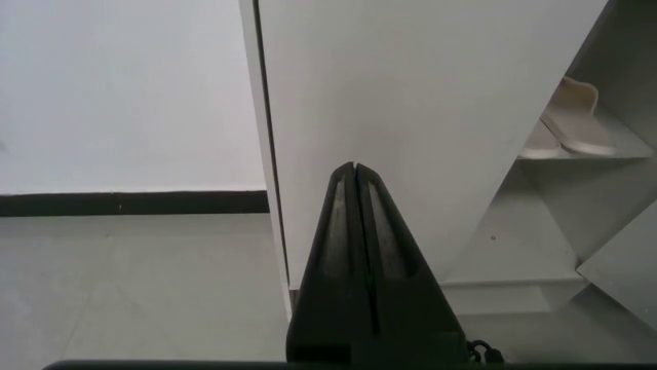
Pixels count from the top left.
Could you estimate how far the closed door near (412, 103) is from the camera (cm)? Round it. The depth is 26 centimetres.
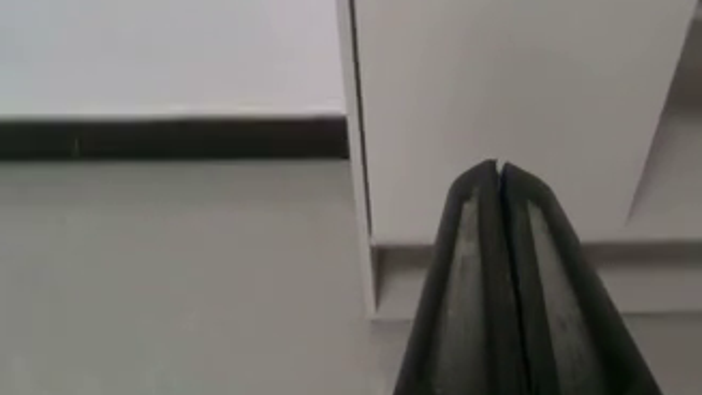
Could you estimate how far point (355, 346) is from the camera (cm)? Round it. The depth is 71 centimetres.
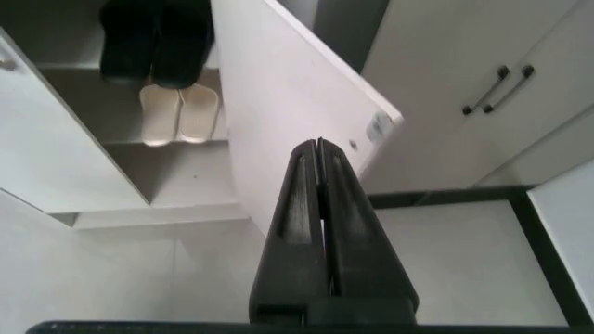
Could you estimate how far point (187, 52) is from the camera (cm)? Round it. The depth is 51 centimetres.
